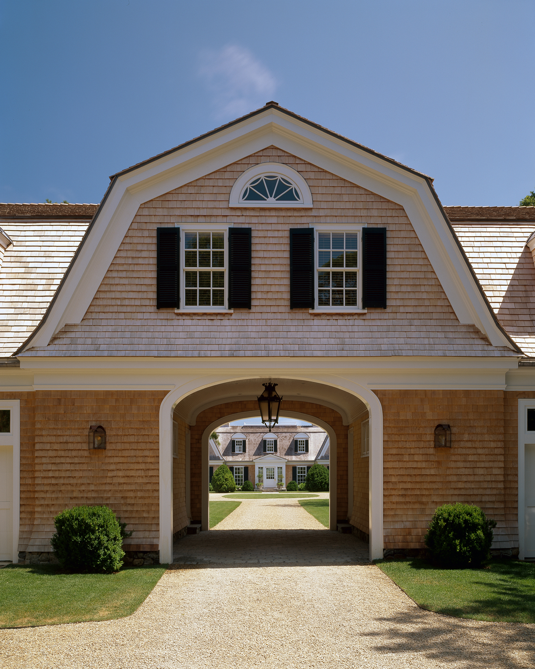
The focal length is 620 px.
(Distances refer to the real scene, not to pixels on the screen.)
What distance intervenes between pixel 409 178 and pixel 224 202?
11.3ft

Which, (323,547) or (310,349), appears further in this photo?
(323,547)

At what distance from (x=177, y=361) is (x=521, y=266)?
7163 mm

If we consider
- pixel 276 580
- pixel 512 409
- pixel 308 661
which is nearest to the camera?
pixel 308 661

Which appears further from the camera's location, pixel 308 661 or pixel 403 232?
pixel 403 232

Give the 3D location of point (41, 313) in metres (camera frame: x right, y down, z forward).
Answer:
(-4.27, -0.40, 11.77)

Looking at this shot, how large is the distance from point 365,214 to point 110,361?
5369 mm

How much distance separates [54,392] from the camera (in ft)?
36.0

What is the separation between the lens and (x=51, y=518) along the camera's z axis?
421 inches

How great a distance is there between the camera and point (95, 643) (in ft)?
21.7

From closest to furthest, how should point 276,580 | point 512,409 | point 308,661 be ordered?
point 308,661 < point 276,580 < point 512,409

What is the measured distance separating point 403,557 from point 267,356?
4199 mm

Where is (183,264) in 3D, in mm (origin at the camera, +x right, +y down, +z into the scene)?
(-1552, -1286, 11484)

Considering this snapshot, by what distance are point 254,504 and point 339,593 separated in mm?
21159

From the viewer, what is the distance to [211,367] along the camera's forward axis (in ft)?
36.0

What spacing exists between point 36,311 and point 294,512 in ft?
49.1

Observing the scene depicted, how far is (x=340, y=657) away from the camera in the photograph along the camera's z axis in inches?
245

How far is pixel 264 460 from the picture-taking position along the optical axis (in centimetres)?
5147

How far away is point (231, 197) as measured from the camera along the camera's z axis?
11.5 meters

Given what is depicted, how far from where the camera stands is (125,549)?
1056 centimetres

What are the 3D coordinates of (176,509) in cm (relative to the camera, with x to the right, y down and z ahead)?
(-213, 412, 1463)

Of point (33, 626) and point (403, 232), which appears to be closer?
point (33, 626)

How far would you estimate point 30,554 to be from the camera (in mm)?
10672
